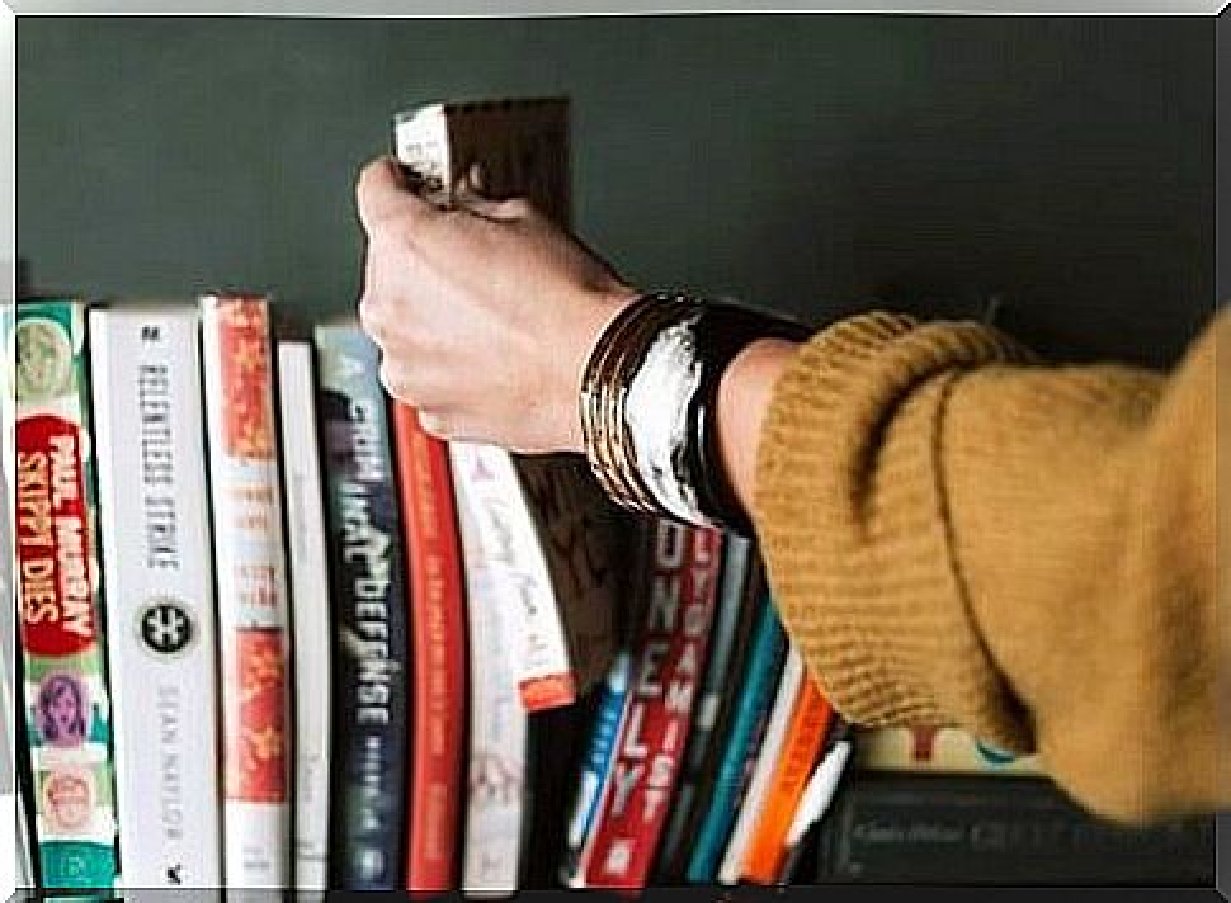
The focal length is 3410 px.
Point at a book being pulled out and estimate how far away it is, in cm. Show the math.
Position in the image: (536, 485)
Edge pixels: (480, 105), (572, 698)
Apparent size = √((572 - 480)² + (698 - 105)²) = 600 px
True size ≈ 21.3 cm
Depth = focal length · true size / apparent size = 3410 · 21.3 / 600 = 121.1 cm
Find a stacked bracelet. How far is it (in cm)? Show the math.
Position in the image: (668, 404)
Edge pixels: (653, 513), (684, 295)
Apparent size = √((684 - 653)² + (513 - 295)²) = 220 px
True size ≈ 6.6 cm
Depth = focal length · true size / apparent size = 3410 · 6.6 / 220 = 102.3 cm
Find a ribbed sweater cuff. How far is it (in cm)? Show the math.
Position in the image: (876, 523)
Edge pixels: (846, 320), (907, 721)
Apparent size = √((907 - 846)² + (721 - 320)²) = 406 px
True size ≈ 11.1 cm
Depth = focal length · true size / apparent size = 3410 · 11.1 / 406 = 93.2 cm
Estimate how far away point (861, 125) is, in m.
1.235
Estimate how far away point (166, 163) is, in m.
1.210
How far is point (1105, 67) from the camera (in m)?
1.243
